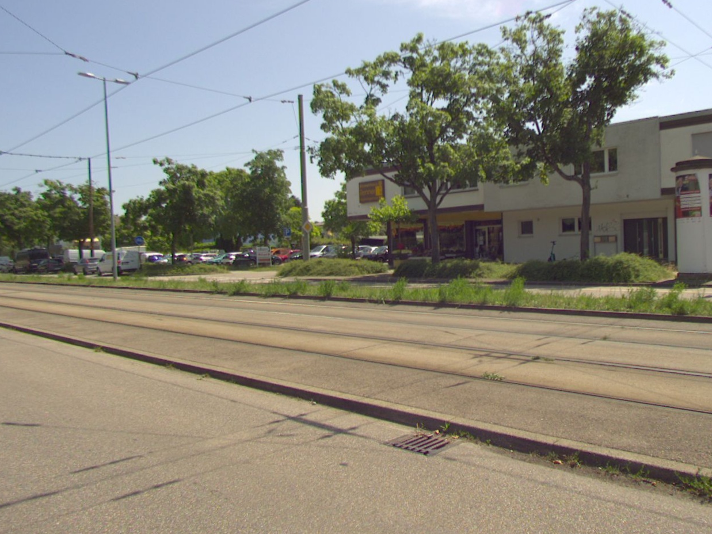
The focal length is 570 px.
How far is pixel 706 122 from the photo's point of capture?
24.0 meters

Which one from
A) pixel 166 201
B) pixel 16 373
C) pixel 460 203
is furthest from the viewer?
pixel 166 201

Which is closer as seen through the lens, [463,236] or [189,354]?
[189,354]

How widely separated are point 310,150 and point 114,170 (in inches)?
457

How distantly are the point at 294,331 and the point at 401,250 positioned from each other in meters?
24.8

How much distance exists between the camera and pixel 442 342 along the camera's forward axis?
8.94 m

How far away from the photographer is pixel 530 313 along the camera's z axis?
11673 mm

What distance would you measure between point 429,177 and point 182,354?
63.3 ft

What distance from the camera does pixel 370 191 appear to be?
39.6m

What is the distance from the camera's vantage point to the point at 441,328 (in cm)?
1046

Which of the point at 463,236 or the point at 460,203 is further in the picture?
the point at 463,236

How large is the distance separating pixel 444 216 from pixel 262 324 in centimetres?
2681

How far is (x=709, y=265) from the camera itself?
1833 centimetres

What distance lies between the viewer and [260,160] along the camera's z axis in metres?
49.3

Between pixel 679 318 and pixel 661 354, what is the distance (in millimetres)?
3079

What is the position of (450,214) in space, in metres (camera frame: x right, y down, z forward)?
(5.92, -3.19, 35.22)

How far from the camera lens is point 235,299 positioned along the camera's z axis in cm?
1928

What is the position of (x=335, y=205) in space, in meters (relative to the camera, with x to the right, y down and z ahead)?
(-2.30, -7.16, 69.33)

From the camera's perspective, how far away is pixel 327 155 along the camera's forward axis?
84.8 feet

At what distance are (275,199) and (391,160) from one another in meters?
21.4

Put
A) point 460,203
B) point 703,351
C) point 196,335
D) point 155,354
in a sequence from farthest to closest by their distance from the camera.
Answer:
1. point 460,203
2. point 196,335
3. point 155,354
4. point 703,351

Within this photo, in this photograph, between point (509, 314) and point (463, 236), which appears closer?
point (509, 314)

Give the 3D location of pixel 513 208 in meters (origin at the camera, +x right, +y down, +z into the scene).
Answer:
(8.86, -3.23, 31.45)
